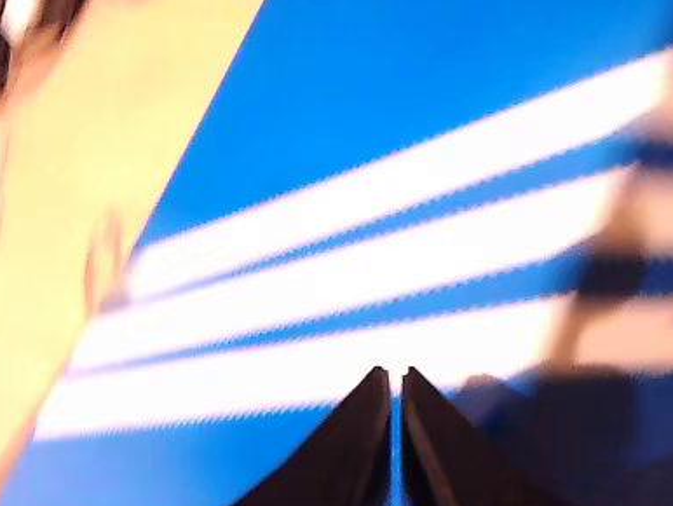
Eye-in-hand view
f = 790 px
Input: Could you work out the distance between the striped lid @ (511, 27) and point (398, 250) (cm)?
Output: 6.6
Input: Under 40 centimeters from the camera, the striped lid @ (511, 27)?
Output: yep
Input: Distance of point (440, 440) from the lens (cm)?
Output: 10.2
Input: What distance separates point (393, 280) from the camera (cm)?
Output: 19.6
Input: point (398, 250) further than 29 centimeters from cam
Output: nope
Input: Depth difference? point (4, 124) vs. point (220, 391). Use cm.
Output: 54.4
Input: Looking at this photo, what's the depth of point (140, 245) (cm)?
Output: 28.5
